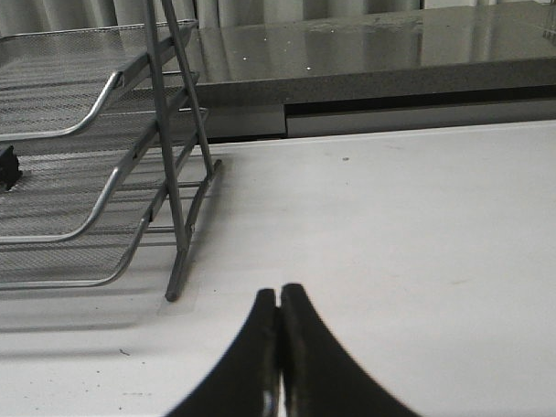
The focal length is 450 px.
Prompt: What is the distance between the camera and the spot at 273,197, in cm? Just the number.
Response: 54.0

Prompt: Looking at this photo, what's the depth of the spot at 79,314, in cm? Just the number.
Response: 38.8

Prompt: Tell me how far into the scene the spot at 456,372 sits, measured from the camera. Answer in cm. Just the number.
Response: 30.9

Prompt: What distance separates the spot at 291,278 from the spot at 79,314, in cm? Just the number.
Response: 18.4

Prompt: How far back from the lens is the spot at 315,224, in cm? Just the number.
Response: 48.1

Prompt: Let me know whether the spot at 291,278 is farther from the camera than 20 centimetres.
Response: yes

